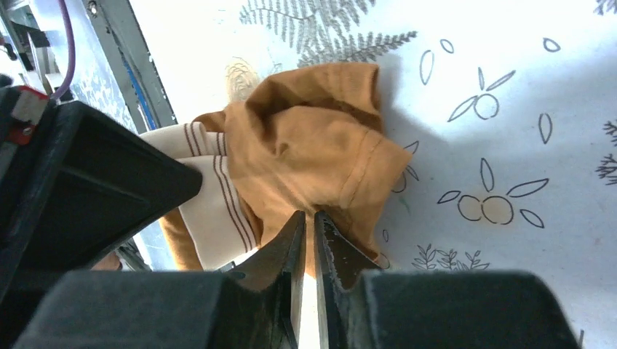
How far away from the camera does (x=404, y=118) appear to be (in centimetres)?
10.6

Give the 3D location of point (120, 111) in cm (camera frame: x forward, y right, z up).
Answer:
(37.9, -23.2, 8.1)

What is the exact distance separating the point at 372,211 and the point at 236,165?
83mm

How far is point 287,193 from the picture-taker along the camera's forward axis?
150 millimetres

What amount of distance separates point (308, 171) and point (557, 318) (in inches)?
4.23

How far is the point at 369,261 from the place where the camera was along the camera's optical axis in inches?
3.42

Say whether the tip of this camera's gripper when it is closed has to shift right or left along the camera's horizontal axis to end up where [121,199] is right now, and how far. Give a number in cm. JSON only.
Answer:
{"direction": "left", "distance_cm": 8.3}

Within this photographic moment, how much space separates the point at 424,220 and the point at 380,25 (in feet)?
0.227

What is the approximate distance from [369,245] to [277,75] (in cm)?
8.0

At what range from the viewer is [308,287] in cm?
20.2

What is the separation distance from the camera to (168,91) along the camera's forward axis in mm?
252

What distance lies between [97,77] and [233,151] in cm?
35.5

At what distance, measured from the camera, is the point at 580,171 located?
0.249 feet

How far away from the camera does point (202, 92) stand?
20.9cm

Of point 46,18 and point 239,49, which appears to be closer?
point 239,49

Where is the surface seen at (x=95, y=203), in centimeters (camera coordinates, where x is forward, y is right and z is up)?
(12.8, -8.9, -1.1)

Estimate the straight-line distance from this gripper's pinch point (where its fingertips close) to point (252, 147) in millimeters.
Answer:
43

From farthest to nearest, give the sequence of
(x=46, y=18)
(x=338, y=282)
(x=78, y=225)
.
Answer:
(x=46, y=18), (x=78, y=225), (x=338, y=282)

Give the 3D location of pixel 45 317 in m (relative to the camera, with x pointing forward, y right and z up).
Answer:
(0.031, -0.026, -0.014)

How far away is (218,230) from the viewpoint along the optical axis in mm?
184

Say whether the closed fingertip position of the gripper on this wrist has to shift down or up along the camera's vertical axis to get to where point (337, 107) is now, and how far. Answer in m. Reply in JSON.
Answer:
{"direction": "up", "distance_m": 0.046}

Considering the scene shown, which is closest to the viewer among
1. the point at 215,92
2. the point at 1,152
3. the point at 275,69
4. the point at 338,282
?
the point at 338,282

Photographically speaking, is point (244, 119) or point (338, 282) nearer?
point (338, 282)

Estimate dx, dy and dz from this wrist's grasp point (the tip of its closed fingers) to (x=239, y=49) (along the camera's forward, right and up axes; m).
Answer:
(0.012, -0.036, 0.084)

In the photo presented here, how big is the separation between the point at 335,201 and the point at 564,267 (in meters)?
0.076

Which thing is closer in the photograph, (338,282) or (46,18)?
(338,282)

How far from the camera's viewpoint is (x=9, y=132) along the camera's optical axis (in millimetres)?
95
